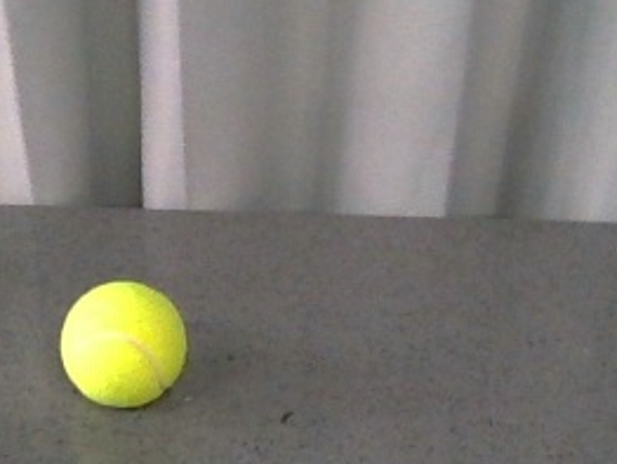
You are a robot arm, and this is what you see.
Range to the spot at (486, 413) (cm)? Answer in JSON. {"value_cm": 53.1}
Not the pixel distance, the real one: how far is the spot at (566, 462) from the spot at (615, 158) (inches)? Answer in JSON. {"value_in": 11.6}
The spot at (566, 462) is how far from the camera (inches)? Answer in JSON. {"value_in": 19.8}
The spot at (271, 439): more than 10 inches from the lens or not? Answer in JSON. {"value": true}
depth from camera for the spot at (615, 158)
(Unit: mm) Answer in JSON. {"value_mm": 719}
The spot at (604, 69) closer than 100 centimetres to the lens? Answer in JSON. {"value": true}
